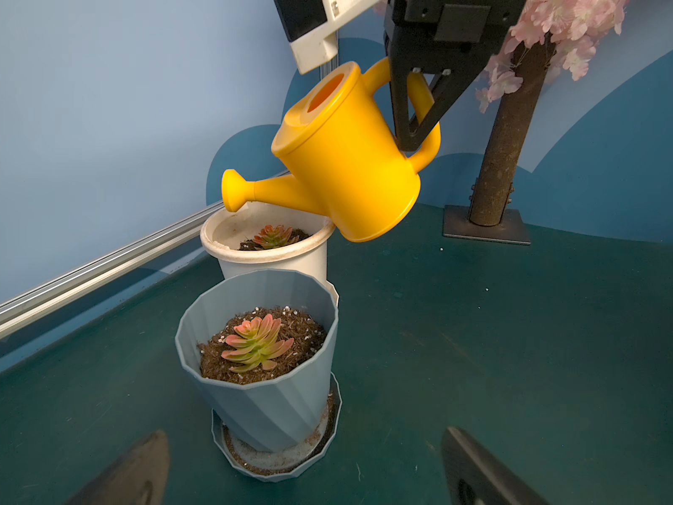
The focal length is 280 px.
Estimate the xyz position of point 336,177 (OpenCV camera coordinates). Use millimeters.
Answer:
(-2, -56, 238)

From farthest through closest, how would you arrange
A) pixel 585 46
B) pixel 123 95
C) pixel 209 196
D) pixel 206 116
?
pixel 209 196, pixel 206 116, pixel 585 46, pixel 123 95

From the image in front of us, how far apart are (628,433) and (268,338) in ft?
1.15

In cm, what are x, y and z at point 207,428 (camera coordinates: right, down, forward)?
(-13.7, 17.3, 27.3)

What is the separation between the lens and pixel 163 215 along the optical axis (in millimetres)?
471

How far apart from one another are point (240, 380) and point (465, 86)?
265 millimetres

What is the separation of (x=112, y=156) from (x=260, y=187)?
279 mm

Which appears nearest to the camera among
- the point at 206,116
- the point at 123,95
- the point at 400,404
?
the point at 400,404

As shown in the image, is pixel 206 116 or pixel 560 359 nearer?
pixel 560 359

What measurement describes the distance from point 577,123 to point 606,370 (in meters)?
0.41

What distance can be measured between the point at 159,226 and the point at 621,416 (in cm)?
64.6

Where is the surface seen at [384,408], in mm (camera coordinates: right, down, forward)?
(49, 156, 297)

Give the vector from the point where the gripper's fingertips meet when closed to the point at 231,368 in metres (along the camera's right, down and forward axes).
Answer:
(-0.079, 0.036, 0.135)

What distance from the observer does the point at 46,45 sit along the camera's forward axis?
1.044 feet

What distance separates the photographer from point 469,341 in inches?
14.66

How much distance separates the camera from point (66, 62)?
336 mm

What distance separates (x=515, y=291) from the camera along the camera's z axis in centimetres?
45.1

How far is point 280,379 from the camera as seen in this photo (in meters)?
0.18

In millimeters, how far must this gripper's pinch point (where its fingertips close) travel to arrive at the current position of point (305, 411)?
137

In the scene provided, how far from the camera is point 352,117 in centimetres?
22.1

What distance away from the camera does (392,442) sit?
10.64 inches

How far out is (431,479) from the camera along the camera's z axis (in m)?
0.25

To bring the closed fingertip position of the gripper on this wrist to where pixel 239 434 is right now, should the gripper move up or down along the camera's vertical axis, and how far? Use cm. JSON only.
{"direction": "down", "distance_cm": 8.1}

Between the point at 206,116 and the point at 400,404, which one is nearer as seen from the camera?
the point at 400,404

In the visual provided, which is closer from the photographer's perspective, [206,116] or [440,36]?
[440,36]

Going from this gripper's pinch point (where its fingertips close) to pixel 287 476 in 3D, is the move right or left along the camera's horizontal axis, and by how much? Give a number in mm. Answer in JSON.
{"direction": "left", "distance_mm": 33}
